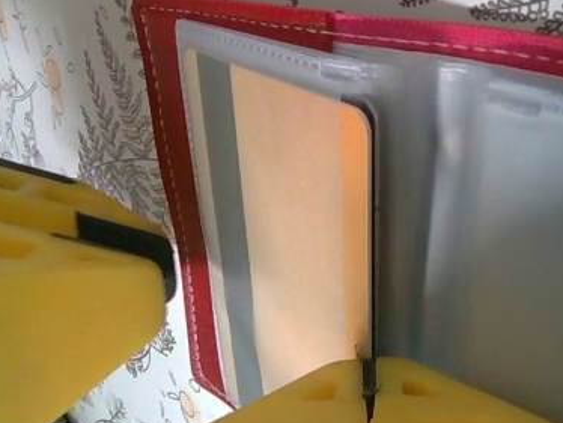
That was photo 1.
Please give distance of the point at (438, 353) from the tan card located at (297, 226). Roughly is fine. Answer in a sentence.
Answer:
A string stretched from the point at (438, 353) to the tan card located at (297, 226) would measure 3 centimeters.
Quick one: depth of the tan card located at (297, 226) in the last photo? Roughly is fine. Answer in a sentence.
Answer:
The tan card located at (297, 226) in the last photo is at a depth of 11 centimeters.
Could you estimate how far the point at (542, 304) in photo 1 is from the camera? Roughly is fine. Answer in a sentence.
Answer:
The distance from the camera to the point at (542, 304) in photo 1 is 7 centimeters.
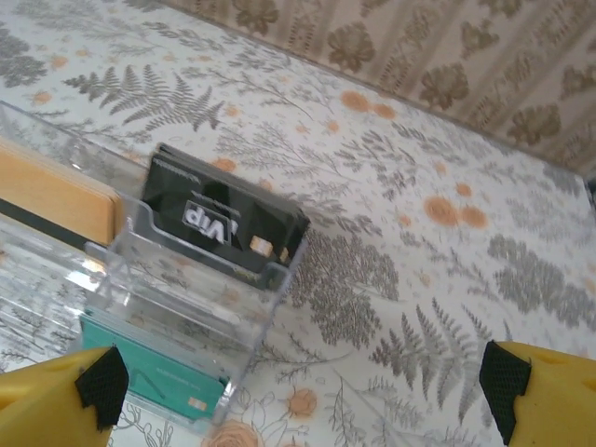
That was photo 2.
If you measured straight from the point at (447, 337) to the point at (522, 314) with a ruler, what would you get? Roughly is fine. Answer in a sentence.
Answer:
The segment joining the point at (447, 337) and the point at (522, 314) has a length of 9 centimeters.
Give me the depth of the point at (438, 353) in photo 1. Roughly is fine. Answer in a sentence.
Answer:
The distance from the camera to the point at (438, 353) in photo 1 is 9 centimeters.
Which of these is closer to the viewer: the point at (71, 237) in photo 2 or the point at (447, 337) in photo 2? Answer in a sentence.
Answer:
Between the point at (71, 237) in photo 2 and the point at (447, 337) in photo 2, the one closer to the camera is the point at (71, 237) in photo 2.
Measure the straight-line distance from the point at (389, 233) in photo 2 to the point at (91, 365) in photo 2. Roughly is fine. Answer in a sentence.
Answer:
The point at (91, 365) in photo 2 lies at a distance from the point at (389, 233) in photo 2 of about 31 centimeters.
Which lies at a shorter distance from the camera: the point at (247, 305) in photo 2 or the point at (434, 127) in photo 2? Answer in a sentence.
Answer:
Between the point at (247, 305) in photo 2 and the point at (434, 127) in photo 2, the one closer to the camera is the point at (247, 305) in photo 2.
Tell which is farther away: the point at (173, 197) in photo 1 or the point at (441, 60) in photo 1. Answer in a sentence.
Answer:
Between the point at (173, 197) in photo 1 and the point at (441, 60) in photo 1, the greater distance from the camera belongs to the point at (173, 197) in photo 1.
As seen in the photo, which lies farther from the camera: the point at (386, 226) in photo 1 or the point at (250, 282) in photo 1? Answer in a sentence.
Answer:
Of the point at (386, 226) in photo 1 and the point at (250, 282) in photo 1, the more distant from the viewpoint is the point at (250, 282) in photo 1.
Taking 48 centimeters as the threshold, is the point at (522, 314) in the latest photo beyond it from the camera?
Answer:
No.
